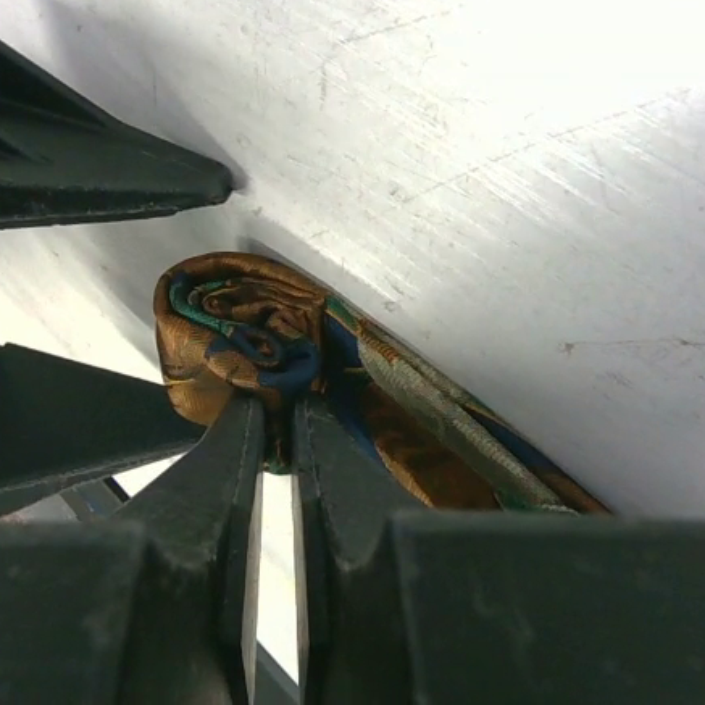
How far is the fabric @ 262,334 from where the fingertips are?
0.7 inches

